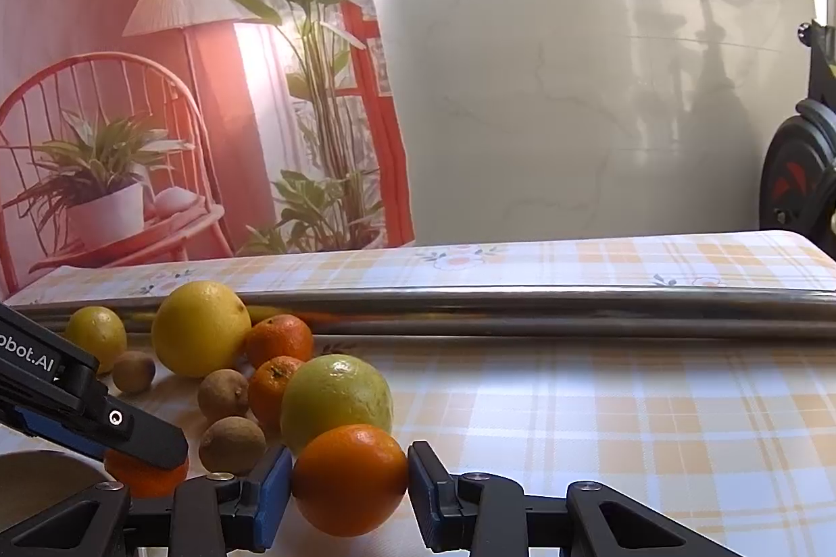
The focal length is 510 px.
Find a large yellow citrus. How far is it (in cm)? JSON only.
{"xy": [201, 325], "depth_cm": 27.0}
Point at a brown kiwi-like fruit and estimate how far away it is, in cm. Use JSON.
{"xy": [224, 392], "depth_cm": 24.1}
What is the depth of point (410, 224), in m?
1.259
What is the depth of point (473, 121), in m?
1.204
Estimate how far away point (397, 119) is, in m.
1.141
